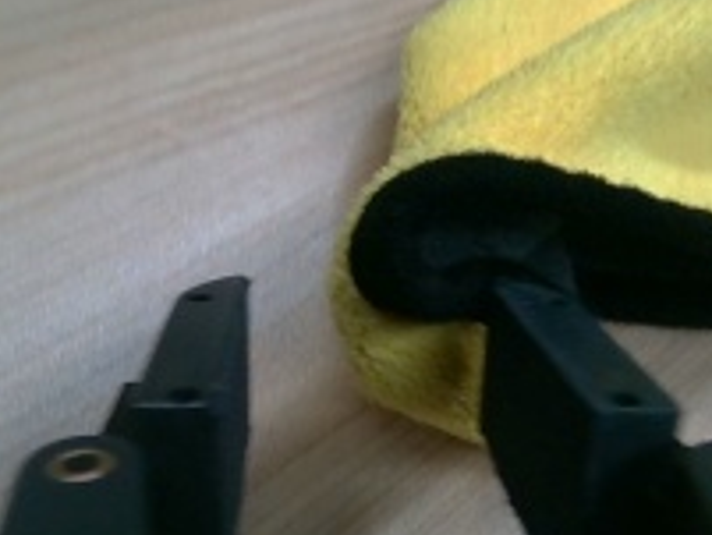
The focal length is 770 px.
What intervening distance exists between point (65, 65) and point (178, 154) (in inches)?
1.12

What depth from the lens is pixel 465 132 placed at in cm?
10.9

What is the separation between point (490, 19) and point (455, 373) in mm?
86

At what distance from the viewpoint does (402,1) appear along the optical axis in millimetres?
189

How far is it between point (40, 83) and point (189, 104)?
0.092 feet

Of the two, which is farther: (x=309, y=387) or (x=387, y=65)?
(x=387, y=65)

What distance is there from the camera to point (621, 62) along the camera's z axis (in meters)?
0.12

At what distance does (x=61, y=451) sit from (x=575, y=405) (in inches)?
1.91

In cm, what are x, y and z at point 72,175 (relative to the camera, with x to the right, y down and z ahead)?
(-5.0, -1.6, 13.3)

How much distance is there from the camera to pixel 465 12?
160 millimetres

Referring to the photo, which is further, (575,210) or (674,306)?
(674,306)

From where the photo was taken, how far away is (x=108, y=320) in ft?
0.40

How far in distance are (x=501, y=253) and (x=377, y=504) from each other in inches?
1.82

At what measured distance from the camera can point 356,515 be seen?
0.389 ft

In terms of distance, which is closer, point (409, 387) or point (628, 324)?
point (409, 387)

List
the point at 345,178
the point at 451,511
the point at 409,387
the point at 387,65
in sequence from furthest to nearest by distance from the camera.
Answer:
1. the point at 387,65
2. the point at 345,178
3. the point at 451,511
4. the point at 409,387

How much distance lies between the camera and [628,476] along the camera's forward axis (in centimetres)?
7.3

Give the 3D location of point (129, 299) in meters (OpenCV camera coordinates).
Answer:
(-0.037, 0.005, 0.124)

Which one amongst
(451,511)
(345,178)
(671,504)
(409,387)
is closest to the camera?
(671,504)

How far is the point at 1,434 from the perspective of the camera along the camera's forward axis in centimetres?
10.6

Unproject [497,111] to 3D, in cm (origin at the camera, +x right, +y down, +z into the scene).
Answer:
(2.0, -2.2, 11.4)

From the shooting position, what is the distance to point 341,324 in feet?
0.33

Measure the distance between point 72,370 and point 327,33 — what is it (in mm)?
98
